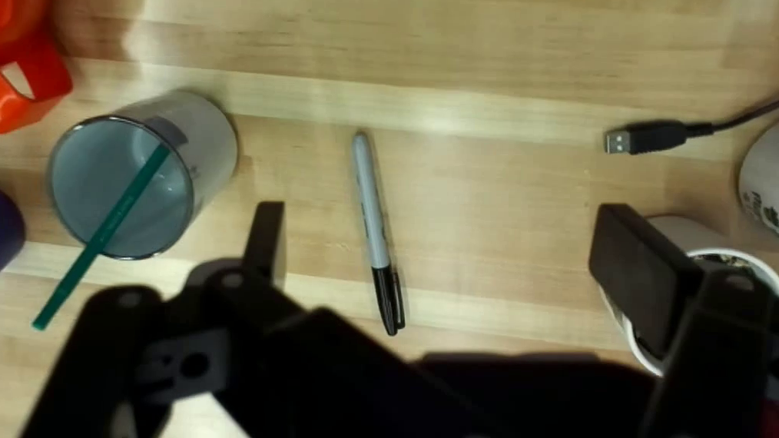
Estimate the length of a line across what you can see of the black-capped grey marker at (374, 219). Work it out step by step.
True size ≈ 13.9 cm
Opposite edges: (358, 130), (396, 333)
Size in the image = √((396 - 358)² + (333 - 130)²) = 207 px
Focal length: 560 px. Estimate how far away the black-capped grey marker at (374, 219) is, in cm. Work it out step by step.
Distance = focal length · true size / size in the image = 560 · 13.9 / 207 = 37.6 cm
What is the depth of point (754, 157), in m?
0.32
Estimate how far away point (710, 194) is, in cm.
33.9
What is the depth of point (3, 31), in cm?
28.6
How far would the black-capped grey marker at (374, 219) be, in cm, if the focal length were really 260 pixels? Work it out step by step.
Distance = focal length · true size / size in the image = 260 · 13.9 / 207 = 17.5 cm
